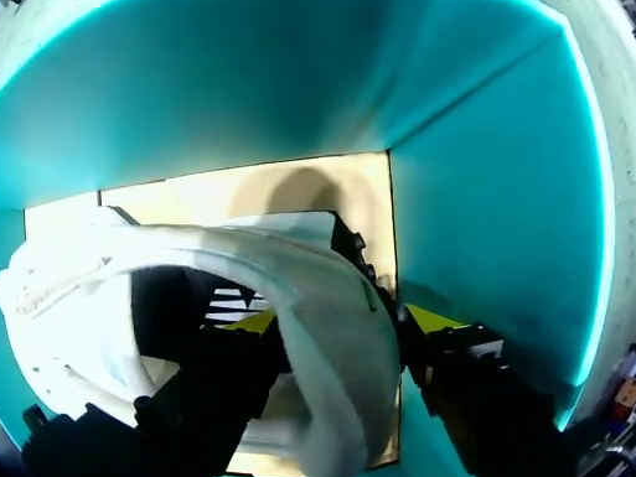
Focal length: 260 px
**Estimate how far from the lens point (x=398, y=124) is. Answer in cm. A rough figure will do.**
10 cm

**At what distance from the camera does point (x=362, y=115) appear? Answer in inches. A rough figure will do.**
4 in

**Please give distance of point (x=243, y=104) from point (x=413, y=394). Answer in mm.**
196 mm

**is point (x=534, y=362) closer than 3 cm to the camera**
no

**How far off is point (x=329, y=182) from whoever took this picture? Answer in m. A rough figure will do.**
0.15 m

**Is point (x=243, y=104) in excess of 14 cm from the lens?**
no

